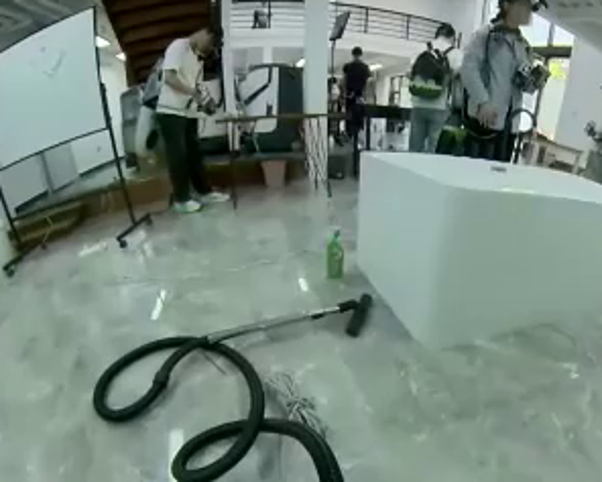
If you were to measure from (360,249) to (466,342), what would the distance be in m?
0.74

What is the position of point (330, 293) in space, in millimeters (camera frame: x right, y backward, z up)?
(133, -1432, -240)

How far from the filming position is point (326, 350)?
1.05 m

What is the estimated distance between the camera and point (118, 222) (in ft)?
9.91

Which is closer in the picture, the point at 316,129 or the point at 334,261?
the point at 334,261

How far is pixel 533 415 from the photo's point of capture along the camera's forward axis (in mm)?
659

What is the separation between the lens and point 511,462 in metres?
0.54

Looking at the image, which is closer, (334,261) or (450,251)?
(450,251)

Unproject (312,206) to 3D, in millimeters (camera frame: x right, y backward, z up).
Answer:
(95, -2871, 307)

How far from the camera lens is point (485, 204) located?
0.81 meters

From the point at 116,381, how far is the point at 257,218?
69.15 inches

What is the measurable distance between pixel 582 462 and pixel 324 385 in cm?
84.6

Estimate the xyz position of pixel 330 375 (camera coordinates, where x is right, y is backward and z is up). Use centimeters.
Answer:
(8.5, -93.3, -42.9)

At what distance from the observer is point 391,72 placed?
4.62 meters

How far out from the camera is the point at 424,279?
0.98 metres

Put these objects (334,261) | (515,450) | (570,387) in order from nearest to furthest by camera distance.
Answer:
(515,450) < (570,387) < (334,261)

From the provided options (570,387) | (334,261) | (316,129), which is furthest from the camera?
(316,129)

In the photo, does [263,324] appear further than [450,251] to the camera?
Yes

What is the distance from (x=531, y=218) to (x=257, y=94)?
3.78 m

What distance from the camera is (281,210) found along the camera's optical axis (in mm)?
2767

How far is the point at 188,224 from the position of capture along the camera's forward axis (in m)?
2.63

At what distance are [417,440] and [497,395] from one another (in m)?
0.34

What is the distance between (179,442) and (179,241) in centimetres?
170.2
